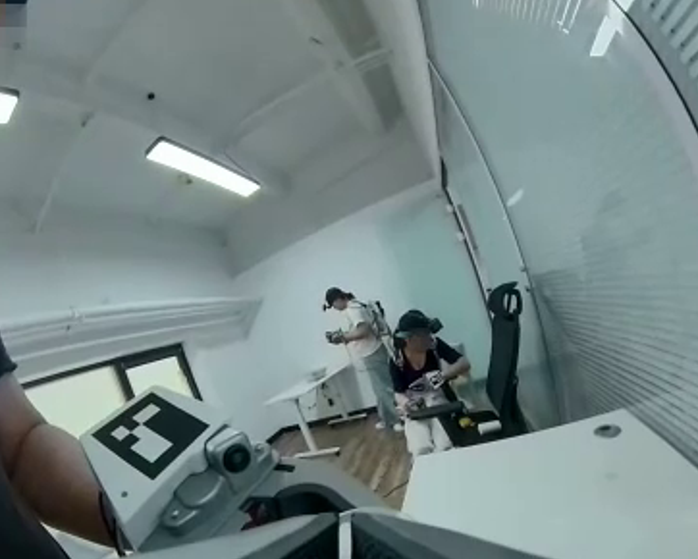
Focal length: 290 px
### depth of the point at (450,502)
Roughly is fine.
The point at (450,502) sits about 0.5 m away.

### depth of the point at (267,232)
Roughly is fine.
The point at (267,232) sits about 3.9 m away.

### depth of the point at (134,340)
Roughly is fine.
The point at (134,340) sits about 2.6 m away.

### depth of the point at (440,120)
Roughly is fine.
The point at (440,120) sits about 1.9 m away.

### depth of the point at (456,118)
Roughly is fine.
The point at (456,118) sits about 1.5 m away.

